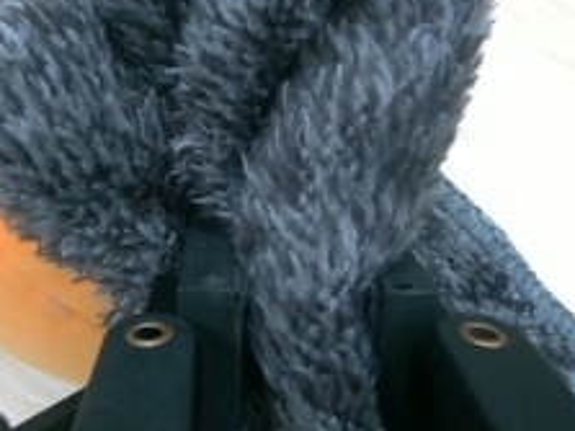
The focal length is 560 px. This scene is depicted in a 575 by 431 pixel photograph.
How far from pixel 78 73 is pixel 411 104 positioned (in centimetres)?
4.6

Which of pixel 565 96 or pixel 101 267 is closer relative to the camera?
pixel 101 267

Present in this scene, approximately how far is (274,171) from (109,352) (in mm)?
32

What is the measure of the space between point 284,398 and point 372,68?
0.045 meters

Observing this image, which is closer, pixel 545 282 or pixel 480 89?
pixel 545 282

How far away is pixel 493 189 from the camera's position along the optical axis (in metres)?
0.219

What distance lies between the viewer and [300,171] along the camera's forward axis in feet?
0.251

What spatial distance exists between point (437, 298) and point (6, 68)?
0.066 m

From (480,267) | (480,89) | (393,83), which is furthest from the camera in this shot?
(480,89)

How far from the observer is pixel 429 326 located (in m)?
0.077

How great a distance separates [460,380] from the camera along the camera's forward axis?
64 mm

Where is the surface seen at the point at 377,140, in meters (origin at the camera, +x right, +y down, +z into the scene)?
(0.012, -0.010, 0.075)

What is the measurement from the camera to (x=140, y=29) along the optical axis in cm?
8.0

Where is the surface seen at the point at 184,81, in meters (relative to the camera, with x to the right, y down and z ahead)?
(-0.015, -0.019, 0.080)

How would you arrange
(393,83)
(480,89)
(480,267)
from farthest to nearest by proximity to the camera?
(480,89) > (480,267) > (393,83)

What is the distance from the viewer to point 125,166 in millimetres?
82

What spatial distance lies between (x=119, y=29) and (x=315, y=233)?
4.1cm

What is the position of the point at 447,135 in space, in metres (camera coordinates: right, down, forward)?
(0.022, -0.011, 0.080)

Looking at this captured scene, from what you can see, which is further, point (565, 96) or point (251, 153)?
point (565, 96)

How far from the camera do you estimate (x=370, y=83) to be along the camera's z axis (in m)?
0.074

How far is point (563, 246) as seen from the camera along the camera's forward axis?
217 millimetres

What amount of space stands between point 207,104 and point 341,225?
2.6cm

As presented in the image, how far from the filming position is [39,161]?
7.7cm
